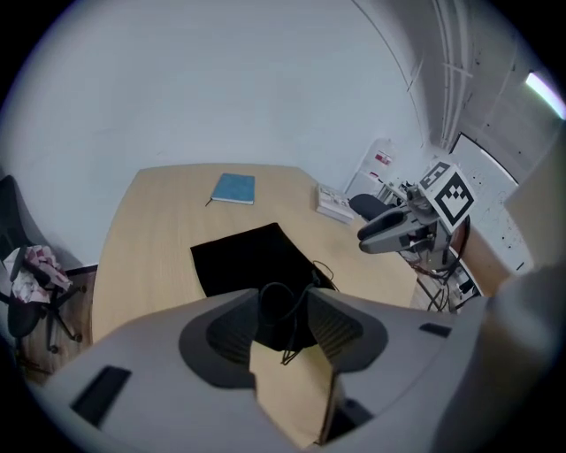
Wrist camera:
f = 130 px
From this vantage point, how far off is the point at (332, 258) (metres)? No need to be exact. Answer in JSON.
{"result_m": 0.39}

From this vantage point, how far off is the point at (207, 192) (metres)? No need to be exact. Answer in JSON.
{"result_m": 0.45}

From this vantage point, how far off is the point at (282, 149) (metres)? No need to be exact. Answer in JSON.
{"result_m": 0.82}

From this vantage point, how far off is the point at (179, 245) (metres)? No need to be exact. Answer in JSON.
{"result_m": 0.27}

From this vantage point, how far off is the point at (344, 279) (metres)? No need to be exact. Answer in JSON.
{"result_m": 0.34}

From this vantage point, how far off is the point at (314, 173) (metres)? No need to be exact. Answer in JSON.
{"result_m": 1.12}

